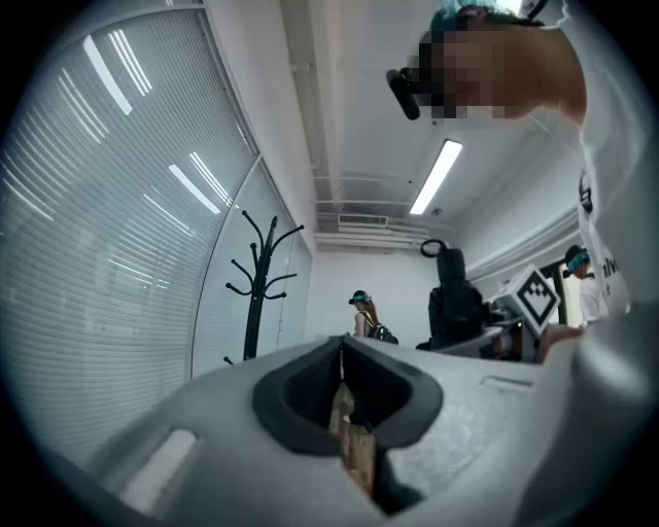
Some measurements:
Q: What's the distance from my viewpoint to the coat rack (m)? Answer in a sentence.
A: The distance from the camera to the coat rack comes out to 0.69m.
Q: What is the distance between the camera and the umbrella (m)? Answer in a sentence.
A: I can't tell, because I don't see any umbrella.
